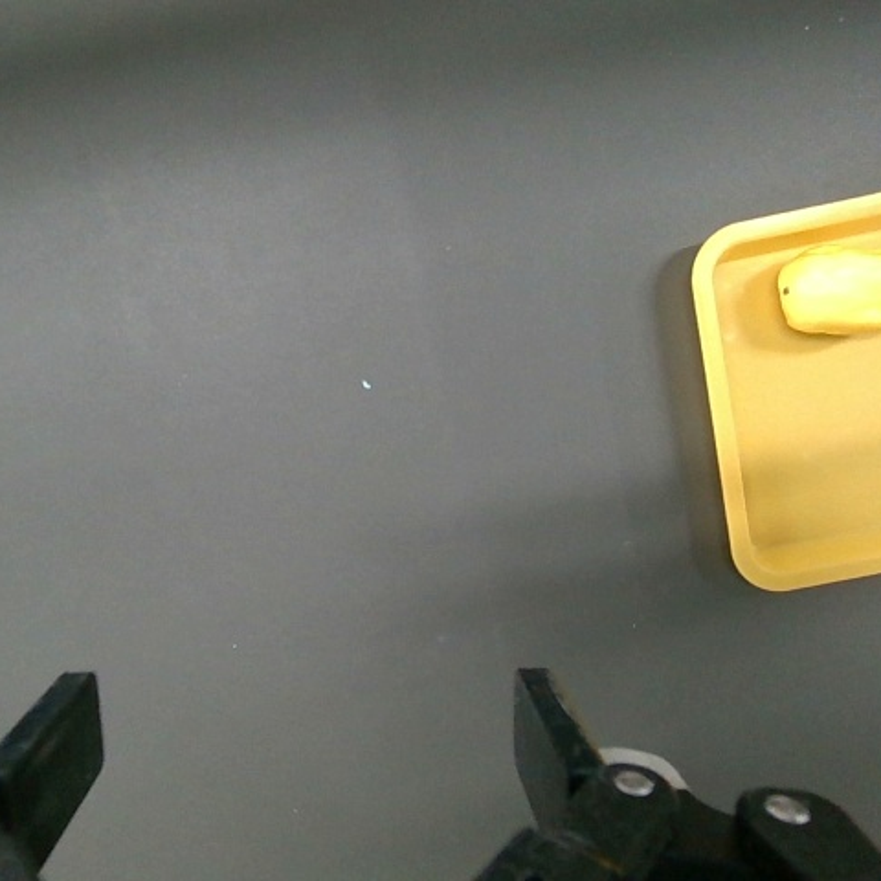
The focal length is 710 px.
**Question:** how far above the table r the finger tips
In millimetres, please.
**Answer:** 375 millimetres

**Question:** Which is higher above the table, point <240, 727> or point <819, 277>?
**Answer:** point <819, 277>

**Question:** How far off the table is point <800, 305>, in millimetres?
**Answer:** 25 millimetres

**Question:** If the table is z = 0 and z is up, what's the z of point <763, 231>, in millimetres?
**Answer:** 31 millimetres

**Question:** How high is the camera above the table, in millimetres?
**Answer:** 531 millimetres

